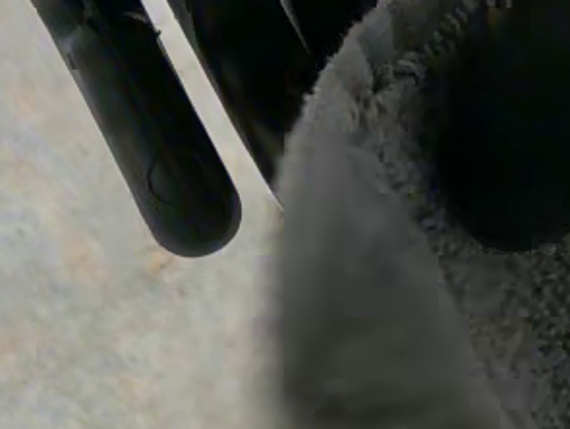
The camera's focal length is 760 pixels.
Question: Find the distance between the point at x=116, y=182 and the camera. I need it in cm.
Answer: 67.5 cm.

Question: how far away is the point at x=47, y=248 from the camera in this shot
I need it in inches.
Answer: 26.3 in.

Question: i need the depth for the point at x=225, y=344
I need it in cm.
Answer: 65.4 cm.

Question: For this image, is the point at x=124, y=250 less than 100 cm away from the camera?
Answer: Yes.

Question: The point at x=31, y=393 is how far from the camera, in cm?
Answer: 65.2 cm.

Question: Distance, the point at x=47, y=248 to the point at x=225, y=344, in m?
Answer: 0.167 m.

